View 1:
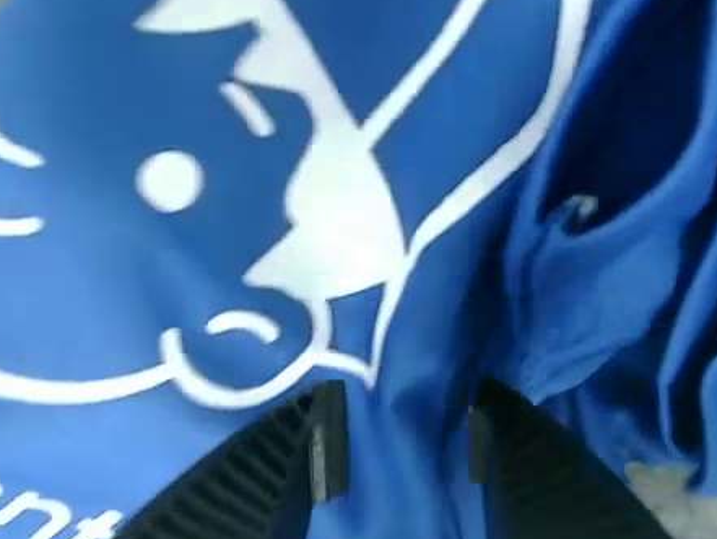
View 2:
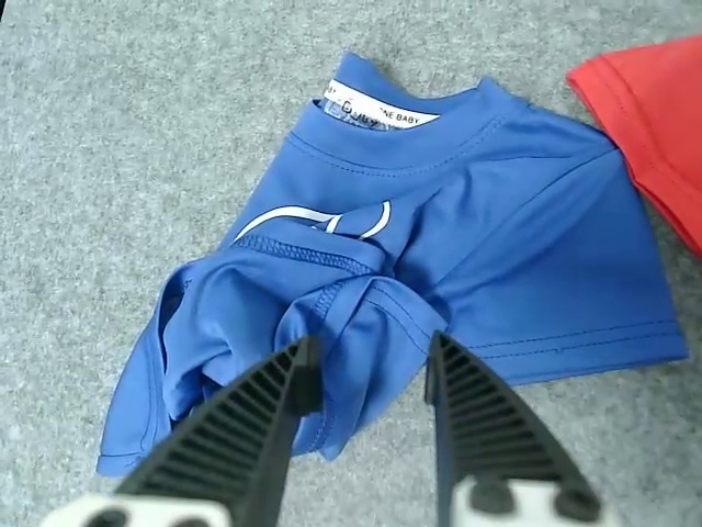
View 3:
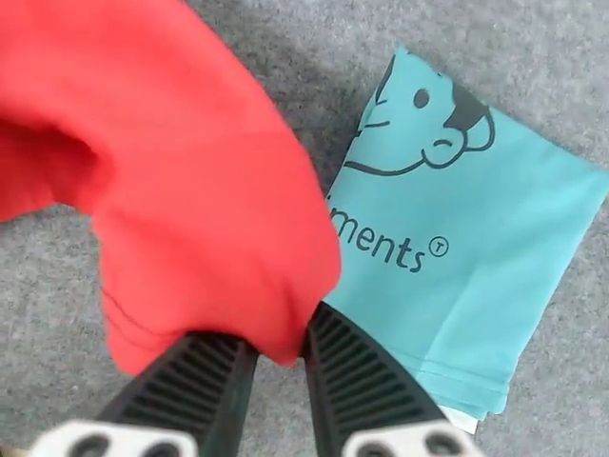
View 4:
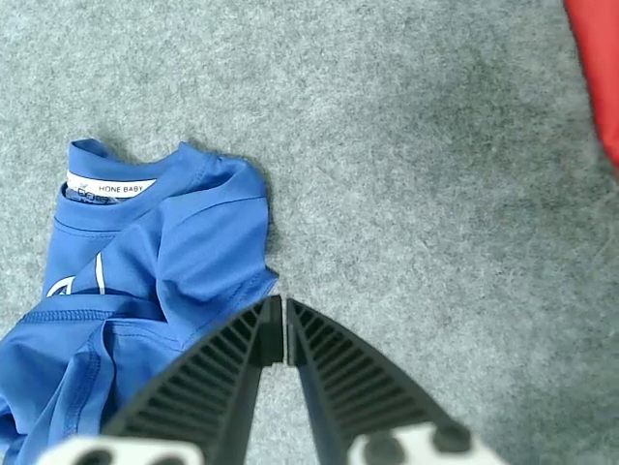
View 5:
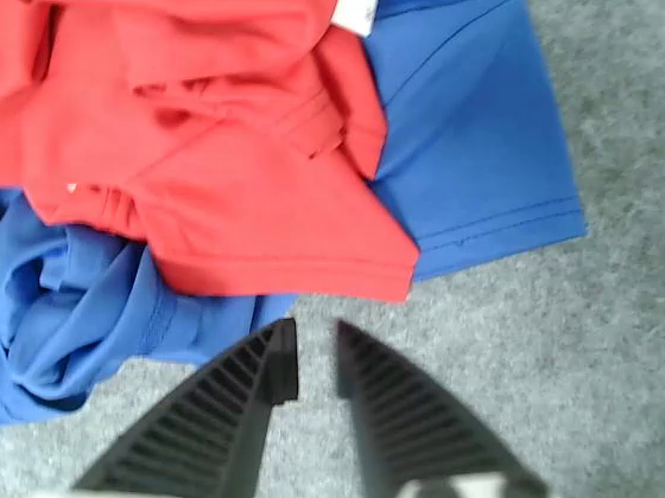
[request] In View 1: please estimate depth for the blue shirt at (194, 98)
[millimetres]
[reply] about 119 mm
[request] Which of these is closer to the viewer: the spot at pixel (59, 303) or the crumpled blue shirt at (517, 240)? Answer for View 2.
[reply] the crumpled blue shirt at (517, 240)
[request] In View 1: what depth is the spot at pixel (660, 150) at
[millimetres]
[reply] about 113 mm
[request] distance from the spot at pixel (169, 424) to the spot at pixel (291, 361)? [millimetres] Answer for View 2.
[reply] about 150 mm
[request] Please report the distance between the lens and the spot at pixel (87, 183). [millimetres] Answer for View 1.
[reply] about 125 mm
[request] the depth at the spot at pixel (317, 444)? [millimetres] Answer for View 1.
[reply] about 118 mm
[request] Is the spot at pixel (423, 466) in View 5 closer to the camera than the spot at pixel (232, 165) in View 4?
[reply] yep
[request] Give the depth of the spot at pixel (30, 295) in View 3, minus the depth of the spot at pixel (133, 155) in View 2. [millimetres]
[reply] -89 mm
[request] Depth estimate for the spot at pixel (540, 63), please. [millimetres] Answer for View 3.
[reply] about 297 mm
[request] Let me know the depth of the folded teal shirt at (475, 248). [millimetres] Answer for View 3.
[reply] about 245 mm
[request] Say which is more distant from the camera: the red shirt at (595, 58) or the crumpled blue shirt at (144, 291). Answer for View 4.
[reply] the crumpled blue shirt
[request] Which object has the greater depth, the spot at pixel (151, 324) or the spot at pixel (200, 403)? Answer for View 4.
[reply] the spot at pixel (151, 324)
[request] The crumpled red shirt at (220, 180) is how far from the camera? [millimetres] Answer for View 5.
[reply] about 196 mm
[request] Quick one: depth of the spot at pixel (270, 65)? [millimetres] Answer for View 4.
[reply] about 279 mm
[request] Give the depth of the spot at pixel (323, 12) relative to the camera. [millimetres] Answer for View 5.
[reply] about 183 mm
